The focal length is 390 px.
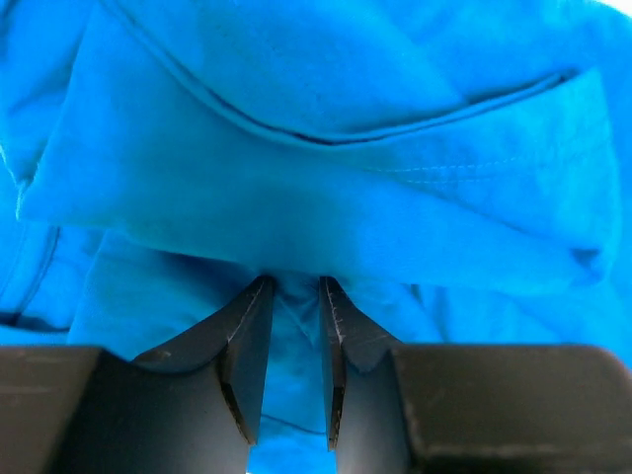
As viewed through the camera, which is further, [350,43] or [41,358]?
[350,43]

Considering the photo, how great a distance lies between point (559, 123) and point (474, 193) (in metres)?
0.031

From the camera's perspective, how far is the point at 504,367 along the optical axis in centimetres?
3.3

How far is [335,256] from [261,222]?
2.8 cm

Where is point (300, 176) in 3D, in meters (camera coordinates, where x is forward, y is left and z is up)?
(0.123, 0.002, 0.020)

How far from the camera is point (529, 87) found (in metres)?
0.114

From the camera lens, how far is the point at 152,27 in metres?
0.103

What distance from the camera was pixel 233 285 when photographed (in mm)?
145

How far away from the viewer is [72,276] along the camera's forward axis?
139 mm

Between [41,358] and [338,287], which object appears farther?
[338,287]

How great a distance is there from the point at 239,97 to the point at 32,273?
98 millimetres

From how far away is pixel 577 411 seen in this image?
0.031 metres

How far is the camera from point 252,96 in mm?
111

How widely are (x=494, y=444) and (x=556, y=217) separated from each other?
121mm

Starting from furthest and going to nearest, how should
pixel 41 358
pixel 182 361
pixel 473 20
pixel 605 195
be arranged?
pixel 605 195
pixel 473 20
pixel 182 361
pixel 41 358

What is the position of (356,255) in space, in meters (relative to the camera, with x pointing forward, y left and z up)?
(0.133, -0.017, -0.005)

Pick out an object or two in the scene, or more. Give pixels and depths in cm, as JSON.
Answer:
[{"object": "blue t-shirt", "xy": [326, 189], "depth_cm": 12.5}]

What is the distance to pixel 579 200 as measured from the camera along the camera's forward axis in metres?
0.126
